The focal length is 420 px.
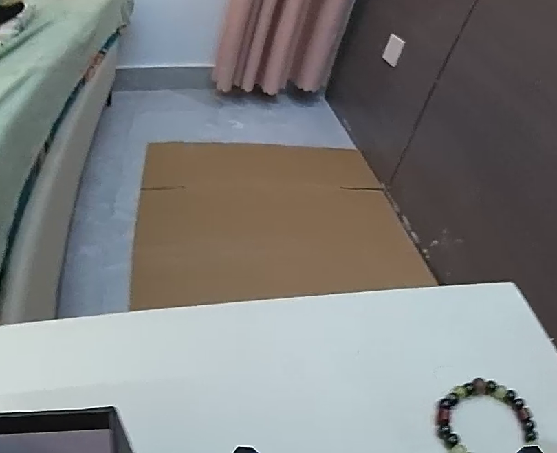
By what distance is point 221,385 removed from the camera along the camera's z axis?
0.663 ft

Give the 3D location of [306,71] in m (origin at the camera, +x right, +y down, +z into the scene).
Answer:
(0.074, -0.588, 1.525)

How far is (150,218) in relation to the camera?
3.194ft

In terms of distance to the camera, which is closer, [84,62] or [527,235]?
[527,235]

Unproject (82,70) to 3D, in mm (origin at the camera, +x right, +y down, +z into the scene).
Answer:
(-426, -350, 792)

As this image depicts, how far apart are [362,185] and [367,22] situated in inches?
24.49

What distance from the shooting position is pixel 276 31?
136.6 centimetres

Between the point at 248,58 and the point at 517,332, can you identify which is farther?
the point at 248,58

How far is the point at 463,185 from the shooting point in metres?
0.861

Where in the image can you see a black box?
(16,433)

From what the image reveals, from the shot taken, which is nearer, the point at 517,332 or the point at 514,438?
the point at 514,438

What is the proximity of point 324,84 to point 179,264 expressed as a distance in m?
1.059

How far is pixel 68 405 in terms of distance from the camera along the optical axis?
18.1cm

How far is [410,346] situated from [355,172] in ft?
3.507

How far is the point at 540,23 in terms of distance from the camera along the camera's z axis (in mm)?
645

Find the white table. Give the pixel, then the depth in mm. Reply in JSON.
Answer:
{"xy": [312, 358], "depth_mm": 222}

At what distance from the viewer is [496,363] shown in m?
0.232

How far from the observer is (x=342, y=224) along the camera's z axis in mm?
1053

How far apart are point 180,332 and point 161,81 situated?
1.514m
